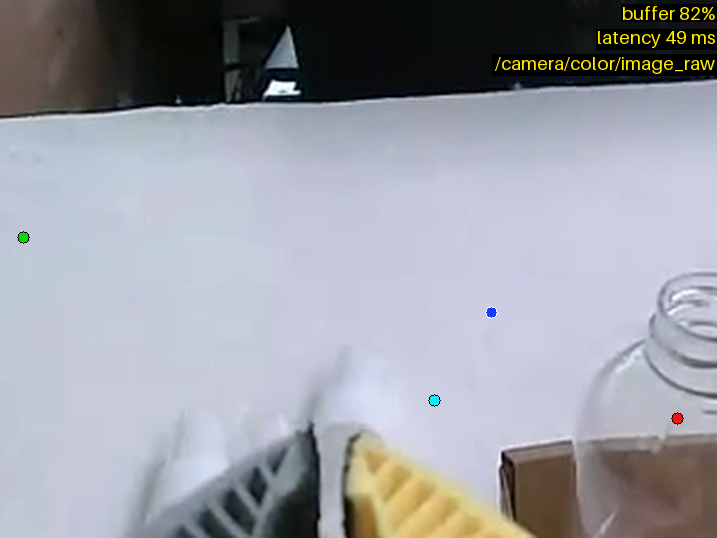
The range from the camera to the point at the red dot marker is 187 mm.
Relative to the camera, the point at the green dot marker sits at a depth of 453 mm.
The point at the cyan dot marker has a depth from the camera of 342 mm.
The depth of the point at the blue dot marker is 377 mm.
